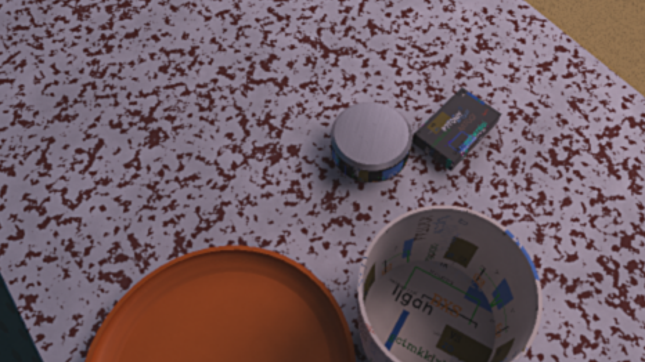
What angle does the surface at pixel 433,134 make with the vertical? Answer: 90°.
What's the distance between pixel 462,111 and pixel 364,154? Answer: 13 cm.
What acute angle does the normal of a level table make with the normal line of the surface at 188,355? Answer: 0°.
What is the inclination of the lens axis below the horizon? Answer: 61°.
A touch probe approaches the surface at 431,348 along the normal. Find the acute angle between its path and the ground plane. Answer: 90°.
